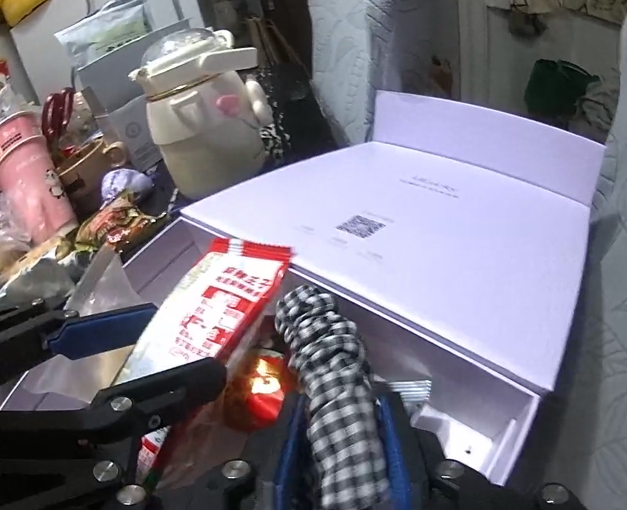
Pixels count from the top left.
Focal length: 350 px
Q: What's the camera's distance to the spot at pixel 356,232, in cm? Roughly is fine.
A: approximately 18 cm
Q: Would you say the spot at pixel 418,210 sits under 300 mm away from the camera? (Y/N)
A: Y
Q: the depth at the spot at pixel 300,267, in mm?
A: approximately 158 mm
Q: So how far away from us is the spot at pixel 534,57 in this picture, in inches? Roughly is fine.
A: approximately 54 in
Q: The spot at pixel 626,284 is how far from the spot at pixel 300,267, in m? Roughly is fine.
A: approximately 0.29 m
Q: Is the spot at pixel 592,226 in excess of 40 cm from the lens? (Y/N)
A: N
